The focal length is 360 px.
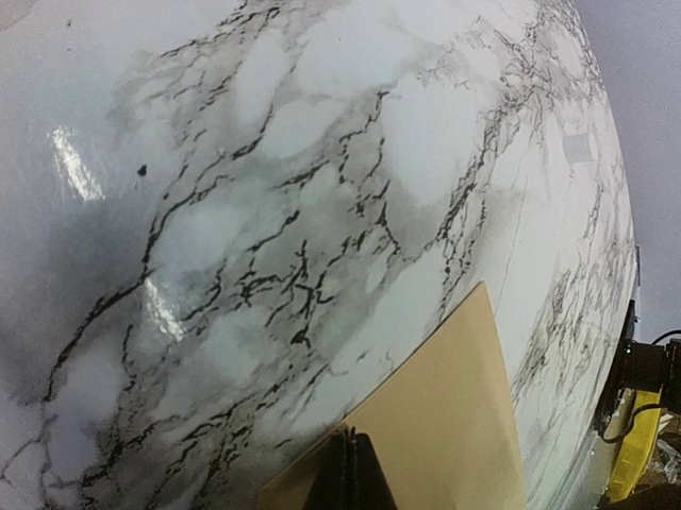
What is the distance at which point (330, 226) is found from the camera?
94 millimetres

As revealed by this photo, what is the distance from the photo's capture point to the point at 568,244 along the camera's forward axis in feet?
0.677

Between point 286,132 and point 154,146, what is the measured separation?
1.30 inches

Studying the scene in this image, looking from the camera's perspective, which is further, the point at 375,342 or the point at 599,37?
the point at 599,37

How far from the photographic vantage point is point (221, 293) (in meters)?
0.077

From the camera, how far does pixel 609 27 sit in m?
0.300

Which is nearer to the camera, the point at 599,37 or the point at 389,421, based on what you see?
the point at 389,421

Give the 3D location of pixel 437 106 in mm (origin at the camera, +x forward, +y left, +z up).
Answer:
(121, -33, 57)

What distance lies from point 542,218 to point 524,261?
3.5 cm

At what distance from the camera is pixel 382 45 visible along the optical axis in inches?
4.10

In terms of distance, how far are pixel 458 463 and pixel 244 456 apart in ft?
0.331

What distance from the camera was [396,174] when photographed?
10.8 centimetres

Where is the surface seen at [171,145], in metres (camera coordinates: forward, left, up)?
(0.069, 0.038, 0.025)

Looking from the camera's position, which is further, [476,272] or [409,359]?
[476,272]

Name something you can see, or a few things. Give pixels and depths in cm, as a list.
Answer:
- envelope (446, 413): 12.6 cm

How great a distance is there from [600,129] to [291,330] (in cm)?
36.9

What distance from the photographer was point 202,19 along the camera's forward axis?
0.228ft

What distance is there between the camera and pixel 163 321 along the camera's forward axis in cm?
6.9
